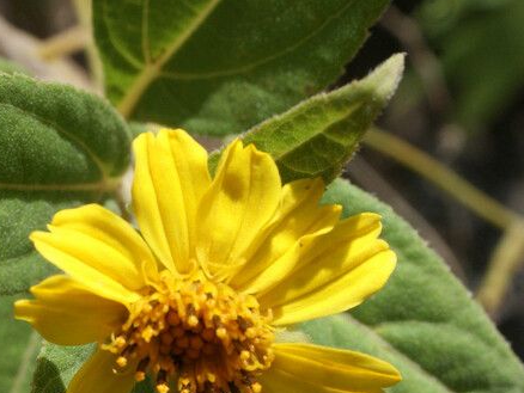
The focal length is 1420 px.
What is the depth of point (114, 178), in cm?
11.4
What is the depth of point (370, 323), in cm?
11.1
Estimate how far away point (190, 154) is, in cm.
9.6
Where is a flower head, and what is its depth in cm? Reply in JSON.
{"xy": [209, 299], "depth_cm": 10.0}
